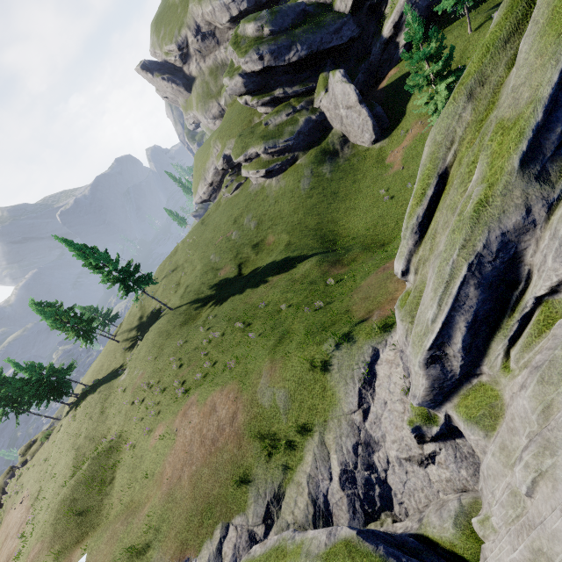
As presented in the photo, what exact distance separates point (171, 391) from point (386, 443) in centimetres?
2003

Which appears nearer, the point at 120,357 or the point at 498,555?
the point at 498,555

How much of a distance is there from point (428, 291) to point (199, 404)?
17.9m

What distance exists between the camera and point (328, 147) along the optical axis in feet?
125

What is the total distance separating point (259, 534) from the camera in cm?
1304

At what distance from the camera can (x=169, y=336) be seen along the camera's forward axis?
3378 centimetres

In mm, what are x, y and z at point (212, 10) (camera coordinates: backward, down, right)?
(-51594, -49578, -12657)

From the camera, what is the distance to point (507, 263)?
614 centimetres

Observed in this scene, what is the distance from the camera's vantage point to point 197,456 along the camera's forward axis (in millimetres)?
17156

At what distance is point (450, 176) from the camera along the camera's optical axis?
23.7ft

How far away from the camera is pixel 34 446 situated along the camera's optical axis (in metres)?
44.4

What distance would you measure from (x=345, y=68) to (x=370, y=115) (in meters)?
11.0

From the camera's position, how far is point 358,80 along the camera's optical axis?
1433 inches

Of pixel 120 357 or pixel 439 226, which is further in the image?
pixel 120 357

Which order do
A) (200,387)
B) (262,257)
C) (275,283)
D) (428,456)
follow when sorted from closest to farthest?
(428,456)
(200,387)
(275,283)
(262,257)

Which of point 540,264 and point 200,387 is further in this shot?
point 200,387

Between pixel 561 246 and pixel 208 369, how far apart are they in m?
23.3

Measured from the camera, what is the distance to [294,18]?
34688 millimetres

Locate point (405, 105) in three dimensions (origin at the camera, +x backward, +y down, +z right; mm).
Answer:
(-32000, -19950, 14150)

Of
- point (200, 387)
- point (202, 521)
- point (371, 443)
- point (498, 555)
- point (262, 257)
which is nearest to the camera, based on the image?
point (498, 555)

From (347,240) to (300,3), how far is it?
30637mm

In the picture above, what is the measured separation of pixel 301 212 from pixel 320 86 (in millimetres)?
17071

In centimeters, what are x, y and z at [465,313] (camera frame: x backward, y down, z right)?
(-684, 80, 450)
